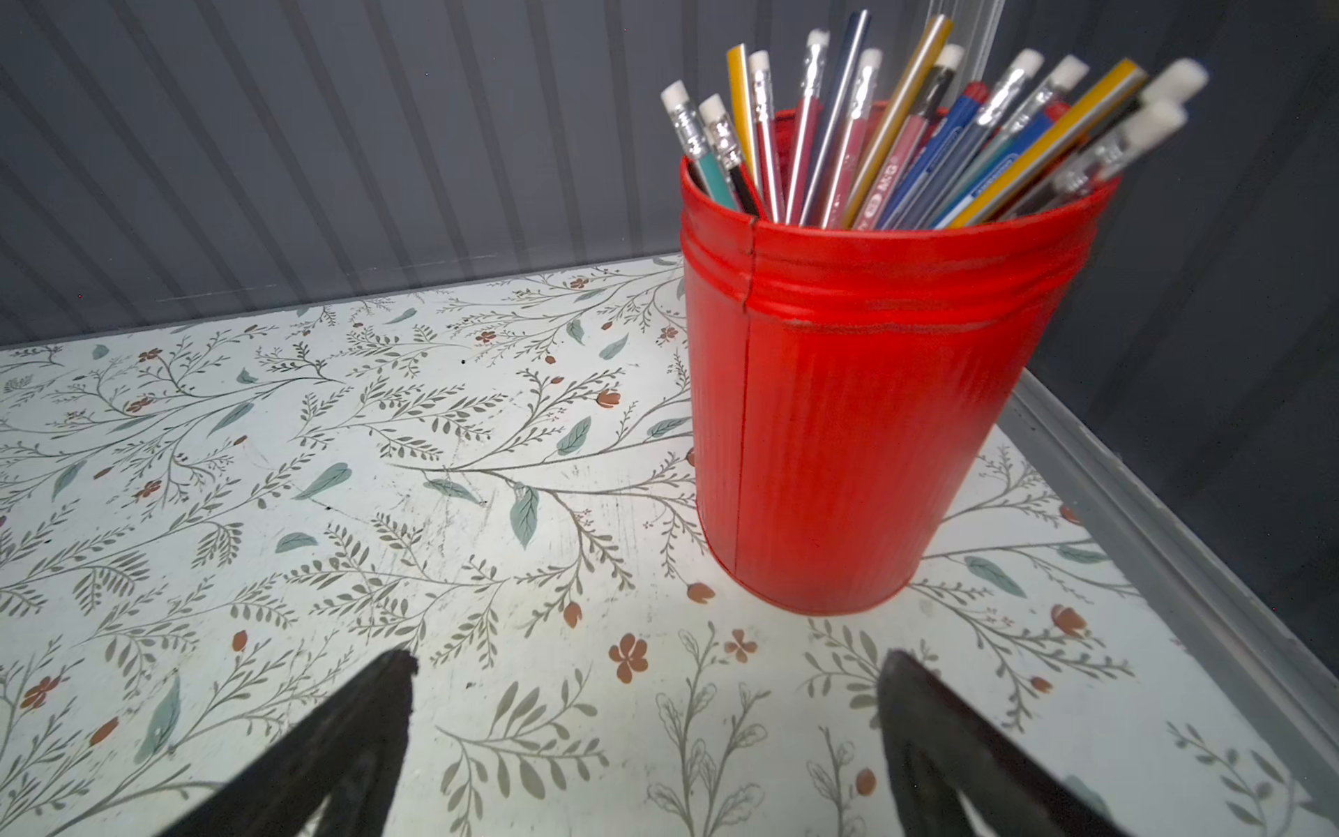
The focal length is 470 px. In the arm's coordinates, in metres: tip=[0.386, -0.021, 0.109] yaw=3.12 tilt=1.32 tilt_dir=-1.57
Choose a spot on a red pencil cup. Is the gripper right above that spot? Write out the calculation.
Red pencil cup: at (862, 341)
Spot straight below the gripper: (663, 802)
Gap right in the picture: about 0.056 m
Gap up in the picture: about 0.056 m
Picture right, in the arm's axes = (cos(yaw), sin(yaw)) = (cos(3.12), sin(3.12)) = (-1.000, 0.022)
Picture up, in the arm's axes = (-sin(yaw), cos(yaw)) = (-0.022, -1.000)
Move = gap right * picture right + gap up * picture up = 0.056 * (-1.000, 0.022) + 0.056 * (-0.022, -1.000) = (-0.057, -0.055) m
New position = tip + move = (0.386, -0.021) + (-0.057, -0.055) = (0.329, -0.076) m
Length of the move = sqrt((-0.057)^2 + (-0.055)^2) = 0.079 m
Lined up (within 0.02 m)? 0.079 >= 0.02, so no
